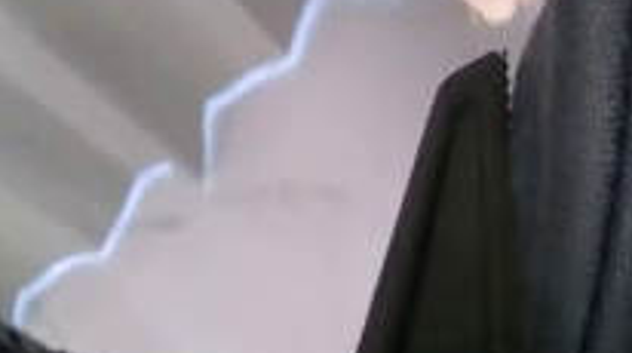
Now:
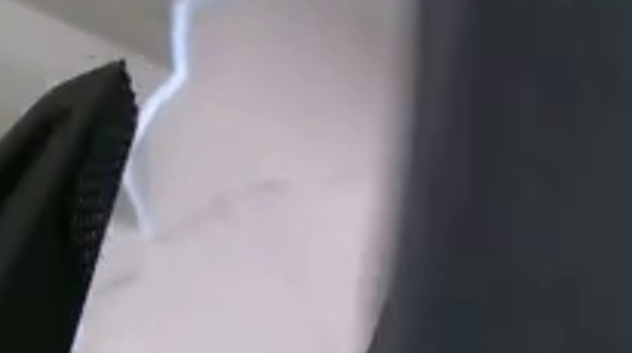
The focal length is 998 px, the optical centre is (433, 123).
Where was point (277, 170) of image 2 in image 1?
[349, 182]
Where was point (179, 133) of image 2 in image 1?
[271, 112]
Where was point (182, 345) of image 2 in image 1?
[202, 305]
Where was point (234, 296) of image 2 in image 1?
[267, 280]
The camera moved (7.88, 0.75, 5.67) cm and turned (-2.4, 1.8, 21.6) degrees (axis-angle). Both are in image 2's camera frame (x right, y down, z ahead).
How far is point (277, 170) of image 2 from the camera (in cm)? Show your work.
In image 1: (349, 182)
Lens distortion: small
Corrected for the turn = (349, 182) rotated by (2.4, -1.8, -21.6) degrees = (338, 174)
Disparity in x = 338 - 277 = 61 px
Pixels from centre = 338 - 433 = -95 px
Depth = (focal length * move right - pixels from centre * move ahead) / disparity = (998 * 7.88 - (-95) * 5.67) / 61 = (7864.24 - (-538.65)) / 61 = 8402.89 / 61 = 137.8 cm
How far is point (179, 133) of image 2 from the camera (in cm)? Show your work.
In image 1: (271, 112)
Lens distortion: small
Corrected for the turn = (271, 112) rotated by (2.4, -1.8, -21.6) degrees = (239, 138)
Disparity in x = 239 - 179 = 60 px
Pixels from centre = 239 - 433 = -194 px
Depth = (focal length * move right - pixels from centre * move ahead) / disparity = (998 * 7.88 - (-194) * 5.67) / 60 = (7864.24 - (-1099.98)) / 60 = 8964.22 / 60 = 149.4 cm
